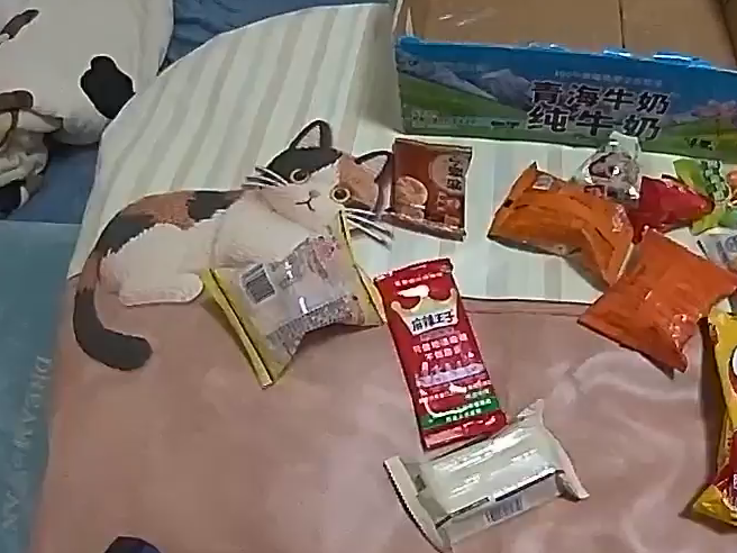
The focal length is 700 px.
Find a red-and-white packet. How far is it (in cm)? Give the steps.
Location: (430, 328)
Edge pixels: (401, 364), (477, 342)
Span in pixels = √((477 − 401)² + (364 − 342)²) = 79 px
Real span ≈ 5.3 cm
Depth = focal length × real span / span in pixels = 700 × 5.3 / 79 = 47.0 cm
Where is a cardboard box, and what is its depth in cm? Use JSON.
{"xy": [548, 18], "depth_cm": 60.5}
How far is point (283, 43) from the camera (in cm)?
60.1
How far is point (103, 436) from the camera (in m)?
0.43
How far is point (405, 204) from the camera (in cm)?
50.5
